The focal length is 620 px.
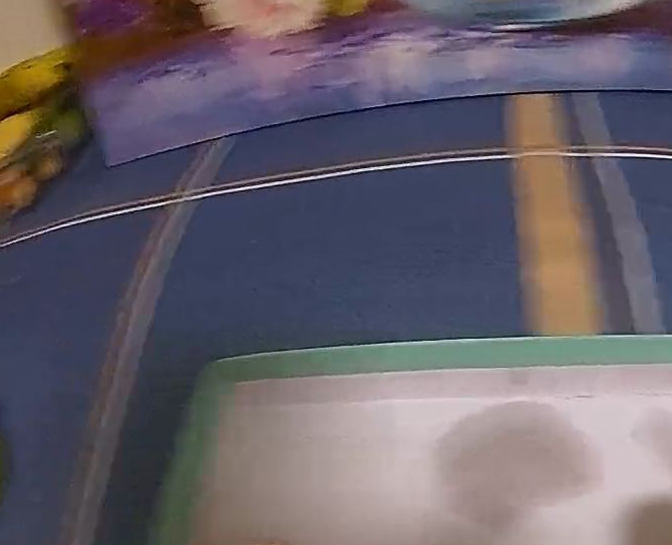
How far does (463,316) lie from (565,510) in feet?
0.299

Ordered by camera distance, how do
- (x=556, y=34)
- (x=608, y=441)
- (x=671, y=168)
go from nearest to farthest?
(x=608, y=441), (x=671, y=168), (x=556, y=34)

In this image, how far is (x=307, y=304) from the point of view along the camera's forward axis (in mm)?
275

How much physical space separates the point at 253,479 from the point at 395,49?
26.7cm

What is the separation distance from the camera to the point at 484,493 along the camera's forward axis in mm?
193

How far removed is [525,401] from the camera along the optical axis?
214 millimetres

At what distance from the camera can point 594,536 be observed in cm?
17.2

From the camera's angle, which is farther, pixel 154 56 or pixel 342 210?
pixel 154 56

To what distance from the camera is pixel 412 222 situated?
29.5cm

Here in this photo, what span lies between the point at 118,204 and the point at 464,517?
308mm

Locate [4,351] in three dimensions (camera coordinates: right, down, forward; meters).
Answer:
(-0.200, 0.034, 0.330)

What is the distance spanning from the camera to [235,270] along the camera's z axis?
307mm

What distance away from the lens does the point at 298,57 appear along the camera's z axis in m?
0.379

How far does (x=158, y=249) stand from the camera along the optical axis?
1.119 feet

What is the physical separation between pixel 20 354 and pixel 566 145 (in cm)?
32.3

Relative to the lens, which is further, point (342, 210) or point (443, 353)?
point (342, 210)

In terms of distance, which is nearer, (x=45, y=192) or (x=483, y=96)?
(x=483, y=96)

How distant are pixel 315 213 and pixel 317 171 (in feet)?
0.132

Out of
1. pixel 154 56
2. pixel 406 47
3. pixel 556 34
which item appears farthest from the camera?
pixel 154 56

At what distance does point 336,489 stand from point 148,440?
0.093 meters

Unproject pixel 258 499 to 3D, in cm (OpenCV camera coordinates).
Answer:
(-3.1, 8.2, 21.6)

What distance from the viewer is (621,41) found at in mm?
330

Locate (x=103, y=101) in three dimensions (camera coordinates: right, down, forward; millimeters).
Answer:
(-170, -130, 416)
